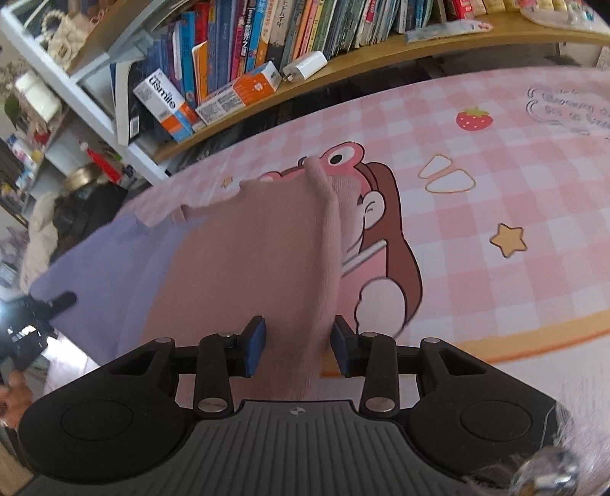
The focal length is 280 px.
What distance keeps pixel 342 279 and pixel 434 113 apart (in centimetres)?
19.9

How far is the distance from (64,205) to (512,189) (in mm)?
838

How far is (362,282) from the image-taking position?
0.18 m

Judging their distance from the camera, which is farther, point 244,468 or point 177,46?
point 177,46

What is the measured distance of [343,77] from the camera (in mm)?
331

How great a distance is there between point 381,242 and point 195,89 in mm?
457

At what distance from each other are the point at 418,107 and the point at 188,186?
355mm

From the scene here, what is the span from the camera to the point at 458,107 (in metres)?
0.23

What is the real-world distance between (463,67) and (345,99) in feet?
0.77

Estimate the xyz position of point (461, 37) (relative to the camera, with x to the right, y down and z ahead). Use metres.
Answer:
(0.208, -0.270, 0.231)

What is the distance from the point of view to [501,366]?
0.362ft

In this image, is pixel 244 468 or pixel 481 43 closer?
pixel 244 468

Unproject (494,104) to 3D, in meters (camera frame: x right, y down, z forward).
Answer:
(0.200, -0.150, 0.204)

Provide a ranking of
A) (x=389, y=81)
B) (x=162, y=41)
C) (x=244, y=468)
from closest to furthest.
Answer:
(x=244, y=468) → (x=162, y=41) → (x=389, y=81)

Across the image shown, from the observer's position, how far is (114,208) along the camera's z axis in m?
0.63

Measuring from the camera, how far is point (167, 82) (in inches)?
16.31

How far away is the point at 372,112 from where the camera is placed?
0.29 m

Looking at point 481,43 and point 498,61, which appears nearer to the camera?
point 481,43

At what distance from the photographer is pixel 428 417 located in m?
0.05

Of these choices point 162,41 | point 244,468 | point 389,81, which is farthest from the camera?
point 389,81

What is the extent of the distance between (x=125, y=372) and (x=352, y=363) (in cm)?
7.2

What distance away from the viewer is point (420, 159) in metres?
0.22

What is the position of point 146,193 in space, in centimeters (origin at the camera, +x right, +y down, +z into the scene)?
(-32.3, -13.3, 55.4)
